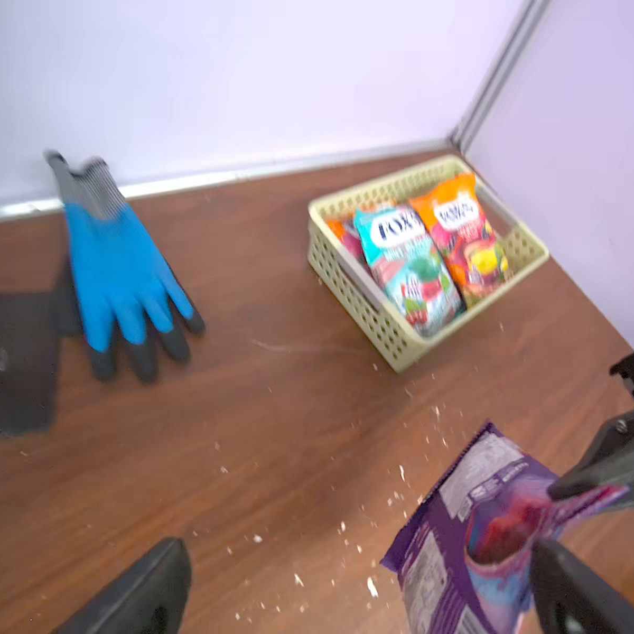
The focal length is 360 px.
the teal packet seen at (401,252) / the purple candy packet seen at (460,551) distance = 31.2 centimetres
closer one (the teal packet seen at (401,252), the purple candy packet seen at (460,551)) = the purple candy packet
the pale yellow-green basket observed depth = 42.9 centimetres
object length the teal packet seen at (401,252) = 15.6 centimetres
